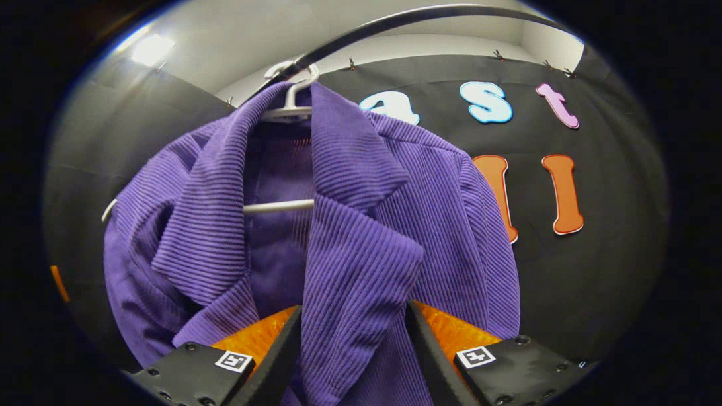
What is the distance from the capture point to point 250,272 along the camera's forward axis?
0.521 ft

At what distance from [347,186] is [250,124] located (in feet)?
0.329

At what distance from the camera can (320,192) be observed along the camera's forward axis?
5.26 inches

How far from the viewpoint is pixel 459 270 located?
0.152m

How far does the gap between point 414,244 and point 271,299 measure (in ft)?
0.422

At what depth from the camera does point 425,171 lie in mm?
179

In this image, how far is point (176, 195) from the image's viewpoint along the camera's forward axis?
0.366 feet

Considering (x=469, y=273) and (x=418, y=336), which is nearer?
(x=418, y=336)

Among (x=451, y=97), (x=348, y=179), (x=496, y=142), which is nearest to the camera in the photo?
(x=348, y=179)

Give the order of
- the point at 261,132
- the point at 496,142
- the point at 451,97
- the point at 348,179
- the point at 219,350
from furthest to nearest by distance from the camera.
1. the point at 451,97
2. the point at 496,142
3. the point at 261,132
4. the point at 348,179
5. the point at 219,350

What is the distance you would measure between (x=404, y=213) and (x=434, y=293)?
8.0 cm

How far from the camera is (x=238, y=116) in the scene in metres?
0.136

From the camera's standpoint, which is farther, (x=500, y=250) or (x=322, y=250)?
(x=500, y=250)

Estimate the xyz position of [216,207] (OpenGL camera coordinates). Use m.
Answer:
(-0.085, -0.002, -0.105)

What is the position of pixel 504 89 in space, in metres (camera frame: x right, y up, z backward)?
(0.600, 0.545, -0.608)

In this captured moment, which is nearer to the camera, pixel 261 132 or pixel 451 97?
pixel 261 132

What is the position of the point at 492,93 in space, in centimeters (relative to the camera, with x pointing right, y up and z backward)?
(52.9, 50.5, -62.0)

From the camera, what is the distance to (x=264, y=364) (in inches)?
2.28

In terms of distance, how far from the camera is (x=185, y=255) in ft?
0.285

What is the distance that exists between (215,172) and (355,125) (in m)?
0.108

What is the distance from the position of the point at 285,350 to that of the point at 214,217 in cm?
9.3

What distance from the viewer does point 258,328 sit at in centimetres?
9.1

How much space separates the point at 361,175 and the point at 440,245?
0.091 meters
